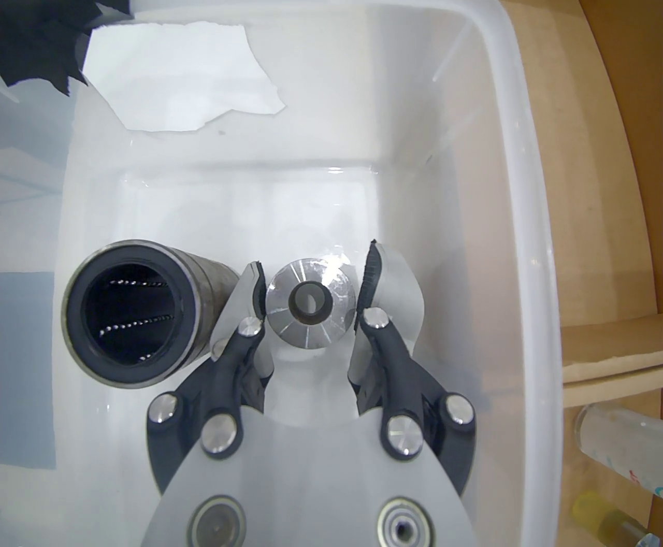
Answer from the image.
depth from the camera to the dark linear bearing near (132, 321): 9.9 centimeters
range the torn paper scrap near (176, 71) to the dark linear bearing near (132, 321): 10.1 centimeters
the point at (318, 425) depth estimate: 14.8 centimeters
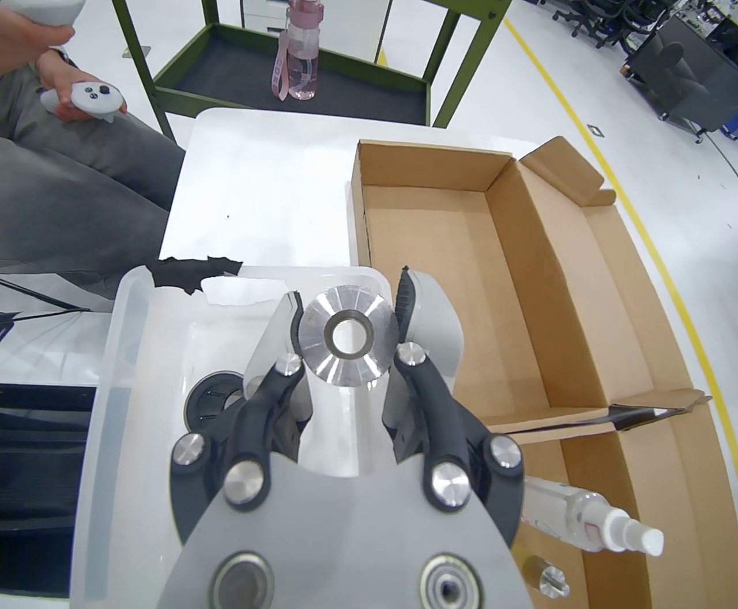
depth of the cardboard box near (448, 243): 36.4 centimeters
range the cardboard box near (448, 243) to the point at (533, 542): 33.4 centimeters
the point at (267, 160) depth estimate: 37.7 centimeters
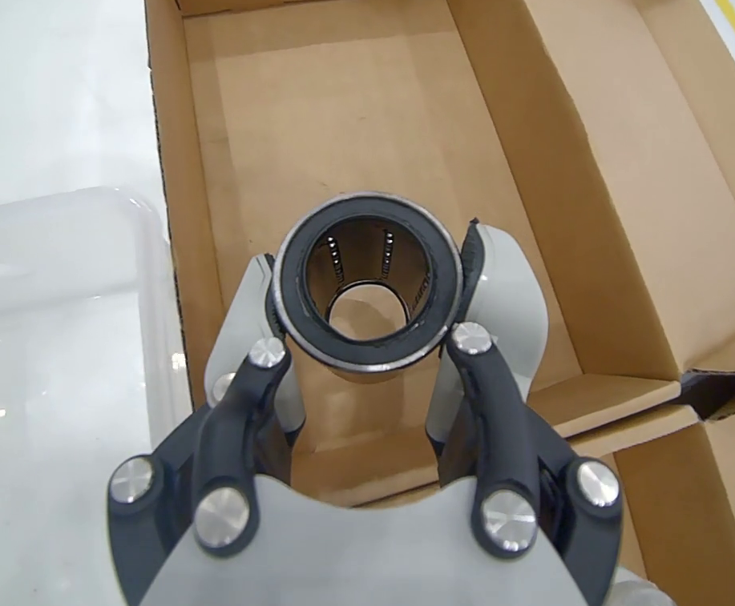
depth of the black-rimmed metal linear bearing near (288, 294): 10.8 centimeters
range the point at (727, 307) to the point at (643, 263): 8.8 centimeters
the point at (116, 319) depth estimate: 22.2 centimeters
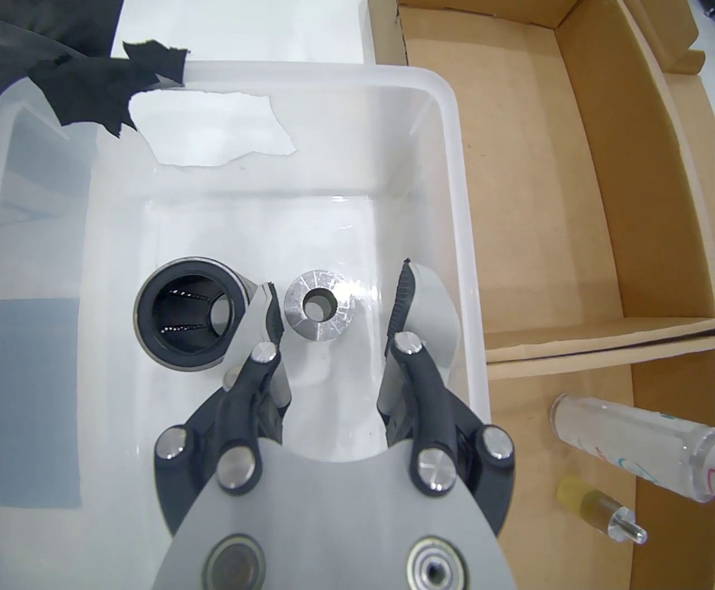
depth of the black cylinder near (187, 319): 14.4 centimeters
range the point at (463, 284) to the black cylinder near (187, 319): 14.1 centimeters
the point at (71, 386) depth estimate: 16.5 centimeters
